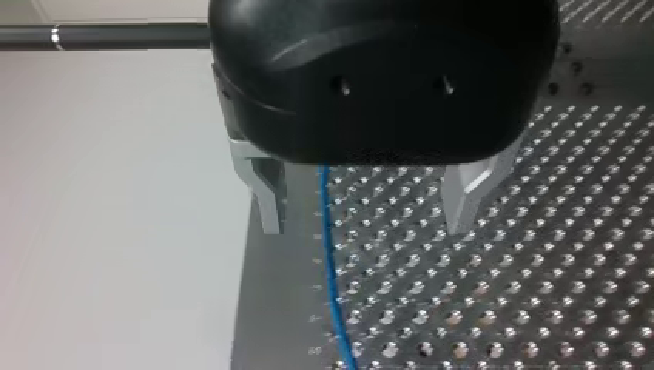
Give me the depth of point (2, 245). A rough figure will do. 332 mm
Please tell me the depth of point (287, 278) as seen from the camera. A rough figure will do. 304 mm
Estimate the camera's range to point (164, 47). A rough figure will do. 546 mm
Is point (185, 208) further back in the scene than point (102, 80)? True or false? false
